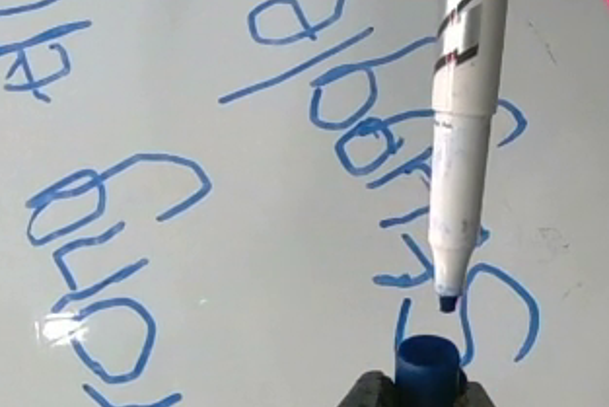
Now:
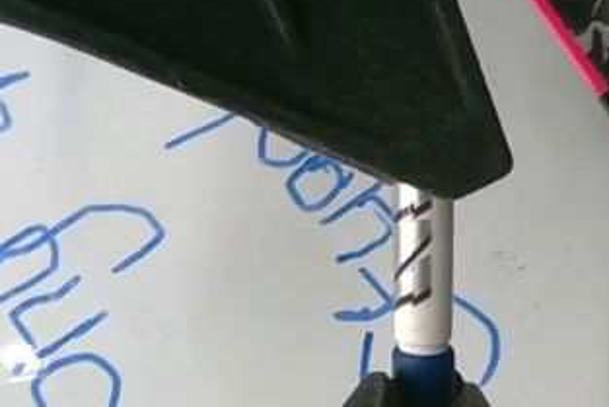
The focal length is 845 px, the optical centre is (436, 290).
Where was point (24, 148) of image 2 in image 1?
[81, 94]
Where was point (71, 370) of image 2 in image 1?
[108, 314]
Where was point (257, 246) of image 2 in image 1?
[302, 205]
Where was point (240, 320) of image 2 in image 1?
[279, 277]
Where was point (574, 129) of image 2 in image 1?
out of view
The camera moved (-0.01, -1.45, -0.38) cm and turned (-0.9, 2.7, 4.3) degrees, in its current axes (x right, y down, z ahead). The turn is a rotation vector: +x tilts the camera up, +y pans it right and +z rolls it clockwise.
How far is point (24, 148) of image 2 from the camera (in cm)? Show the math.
In image 1: (81, 94)
Lens distortion: small
Without the rotation = (81, 94) rotated by (0.9, -2.7, -4.3) degrees = (17, 105)
Parallax in y = 105 - 148 = -43 px
Pixels from centre = 105 - 290 = -185 px
Depth = (focal length * move down - pixels from centre * move ahead) / parallax = (845 * (-1.45) - (-185) * (-0.38)) / (-43) = (-1225.25 - 70.3) / (-43) = -1295.55 / (-43) = 30.1 cm
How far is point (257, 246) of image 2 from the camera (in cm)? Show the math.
In image 1: (302, 205)
Lens distortion: small
Without the rotation = (302, 205) rotated by (0.9, -2.7, -4.3) degrees = (254, 203)
Parallax in y = 203 - 246 = -43 px
Pixels from centre = 203 - 290 = -87 px
Depth = (focal length * move down - pixels from centre * move ahead) / parallax = (845 * (-1.45) - (-87) * (-0.38)) / (-43) = (-1225.25 - 33.06) / (-43) = -1258.31 / (-43) = 29.3 cm
